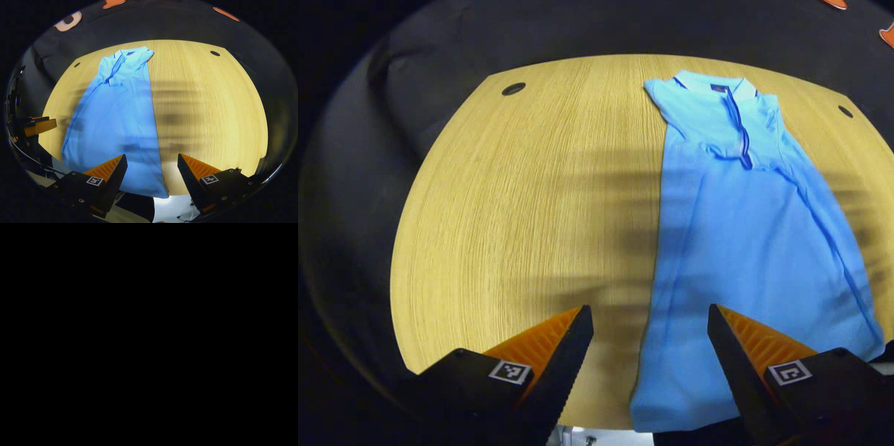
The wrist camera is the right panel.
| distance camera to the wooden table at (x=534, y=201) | 30.3cm. |
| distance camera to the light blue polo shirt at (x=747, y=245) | 22.4cm. |
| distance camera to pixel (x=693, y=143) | 29.9cm. |
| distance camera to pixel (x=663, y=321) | 20.9cm. |
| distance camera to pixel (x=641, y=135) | 32.7cm. |
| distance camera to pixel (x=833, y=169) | 24.4cm. |
